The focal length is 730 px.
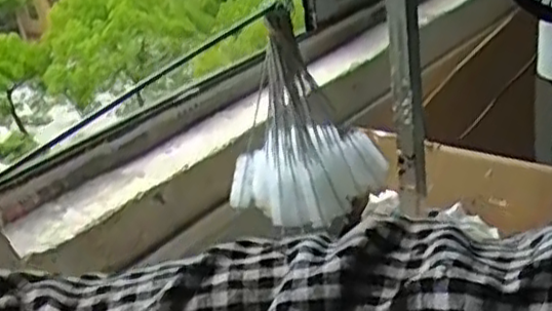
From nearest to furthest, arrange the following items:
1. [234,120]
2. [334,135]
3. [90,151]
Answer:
[334,135] → [90,151] → [234,120]

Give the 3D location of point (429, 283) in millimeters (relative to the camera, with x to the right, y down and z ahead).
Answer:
(51, 43, 244)

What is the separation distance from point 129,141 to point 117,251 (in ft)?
0.475

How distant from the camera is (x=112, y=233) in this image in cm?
78.1

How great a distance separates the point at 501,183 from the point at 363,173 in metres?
0.315

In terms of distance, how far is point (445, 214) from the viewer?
89.0cm

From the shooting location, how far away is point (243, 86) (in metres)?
0.936

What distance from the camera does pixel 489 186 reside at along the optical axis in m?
0.945

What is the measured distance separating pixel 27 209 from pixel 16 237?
4.8 centimetres

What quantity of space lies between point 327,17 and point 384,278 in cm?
86.7

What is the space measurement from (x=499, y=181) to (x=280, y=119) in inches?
15.25

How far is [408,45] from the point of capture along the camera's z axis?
30.36 inches

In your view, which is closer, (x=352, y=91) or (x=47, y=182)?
(x=47, y=182)

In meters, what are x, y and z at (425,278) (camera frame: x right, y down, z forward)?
(0.050, 0.041, 0.246)

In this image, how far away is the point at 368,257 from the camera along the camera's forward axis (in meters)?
0.263

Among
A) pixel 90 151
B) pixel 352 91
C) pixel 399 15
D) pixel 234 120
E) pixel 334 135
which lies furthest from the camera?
pixel 352 91

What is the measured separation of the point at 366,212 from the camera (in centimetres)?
101.6

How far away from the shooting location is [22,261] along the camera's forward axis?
2.280 ft

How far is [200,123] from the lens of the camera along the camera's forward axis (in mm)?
934

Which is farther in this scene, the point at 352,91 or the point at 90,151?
the point at 352,91

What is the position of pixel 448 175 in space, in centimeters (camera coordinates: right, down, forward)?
(22.7, 2.6, 96.7)

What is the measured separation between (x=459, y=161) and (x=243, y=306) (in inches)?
28.10

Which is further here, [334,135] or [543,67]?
[543,67]
